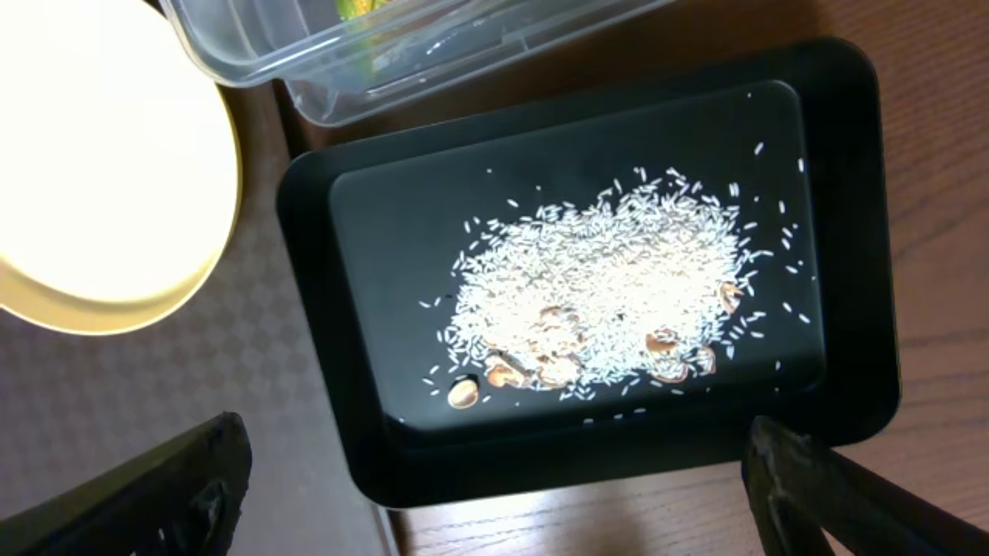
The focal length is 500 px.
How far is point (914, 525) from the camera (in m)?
0.057
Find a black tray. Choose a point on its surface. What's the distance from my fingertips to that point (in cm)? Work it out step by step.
Where the fingertips would meet: at (489, 459), depth ≈ 9.5 cm
Black tray: at (379, 198), depth ≈ 26.9 cm
Ahead = object depth − fingertip depth = 26.9 − 9.5 = 17.4 cm
Right of the fingertips ≈ -5.9 cm
Down from the fingertips ≈ -7.6 cm
Straight-line distance = √(ahead² + right² + down²) = √(17.4² + (-5.9)² + (-7.6)²) = 19.9 cm
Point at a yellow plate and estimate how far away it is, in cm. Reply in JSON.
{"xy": [121, 159], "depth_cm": 27.4}
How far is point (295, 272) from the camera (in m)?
0.244
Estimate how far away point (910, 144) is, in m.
0.247
